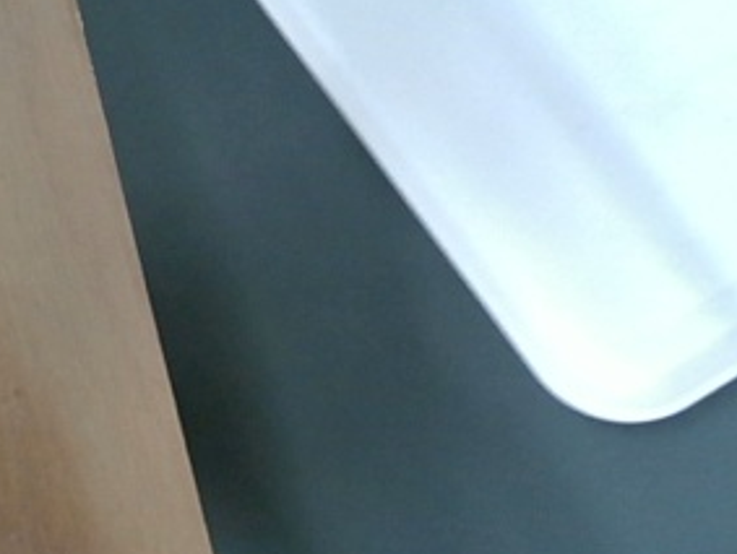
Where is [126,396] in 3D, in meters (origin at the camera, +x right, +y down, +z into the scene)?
(-0.048, 0.024, 0.199)

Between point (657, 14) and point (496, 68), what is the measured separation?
0.05m

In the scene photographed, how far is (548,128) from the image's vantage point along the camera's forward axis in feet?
1.08

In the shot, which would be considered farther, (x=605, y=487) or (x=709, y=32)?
(x=605, y=487)

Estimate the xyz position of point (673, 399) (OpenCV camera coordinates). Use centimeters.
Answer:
(10.0, 4.0, 33.0)

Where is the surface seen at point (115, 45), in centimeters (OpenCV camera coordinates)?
(-9.8, -9.0, 38.9)

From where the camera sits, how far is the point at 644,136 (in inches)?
12.51

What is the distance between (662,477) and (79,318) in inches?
8.78

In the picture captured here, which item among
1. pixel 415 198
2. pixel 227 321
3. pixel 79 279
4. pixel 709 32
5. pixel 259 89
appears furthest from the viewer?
pixel 227 321

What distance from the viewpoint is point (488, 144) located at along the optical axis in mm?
338

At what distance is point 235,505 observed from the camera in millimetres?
412

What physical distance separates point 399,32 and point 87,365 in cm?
19.3

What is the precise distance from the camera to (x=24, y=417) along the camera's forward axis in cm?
17.3

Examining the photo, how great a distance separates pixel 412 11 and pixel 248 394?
16.1 centimetres

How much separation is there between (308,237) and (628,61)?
13.2 centimetres

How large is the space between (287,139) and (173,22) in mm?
64

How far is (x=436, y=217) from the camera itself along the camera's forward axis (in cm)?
34.6

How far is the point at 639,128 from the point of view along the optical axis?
1.044 ft

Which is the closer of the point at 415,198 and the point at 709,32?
the point at 709,32

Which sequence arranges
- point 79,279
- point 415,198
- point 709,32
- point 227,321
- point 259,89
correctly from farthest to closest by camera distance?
point 227,321
point 259,89
point 415,198
point 709,32
point 79,279

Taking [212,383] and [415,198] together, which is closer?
[415,198]

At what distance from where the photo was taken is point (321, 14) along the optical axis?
1.155 feet

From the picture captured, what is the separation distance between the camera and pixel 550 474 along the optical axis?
14.00 inches
